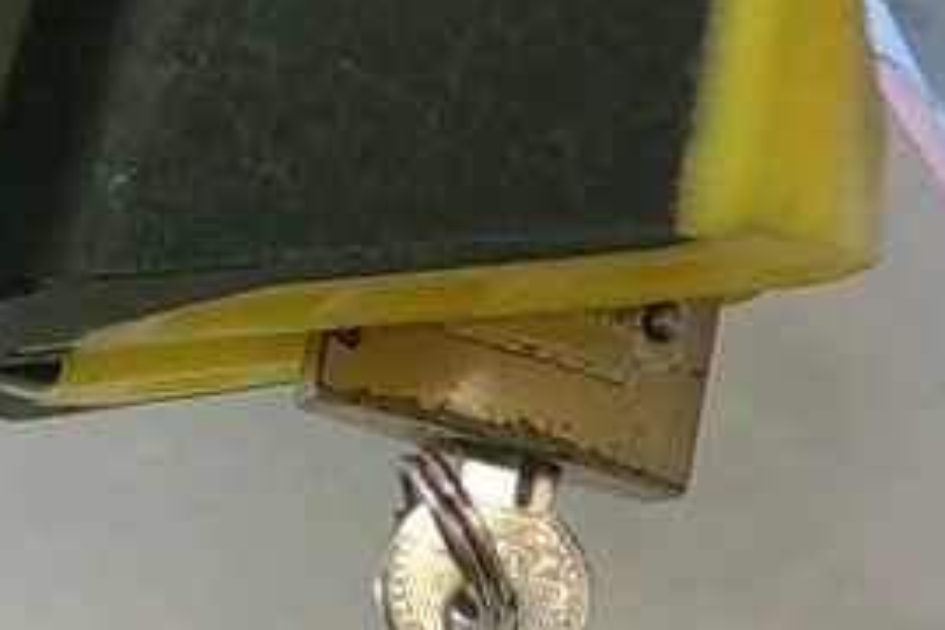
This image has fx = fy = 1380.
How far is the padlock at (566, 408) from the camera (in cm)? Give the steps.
Real size ≈ 2.5 cm
Endpoints: (370, 424), (706, 398)
Apparent size = √((706 − 370)² + (424 − 398)²) = 337 px
Depth = focal length × real size ÷ apparent size = 1380 × 2.5 ÷ 337 = 10.2 cm
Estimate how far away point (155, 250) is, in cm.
6.4
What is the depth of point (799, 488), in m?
0.149
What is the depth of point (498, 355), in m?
0.100
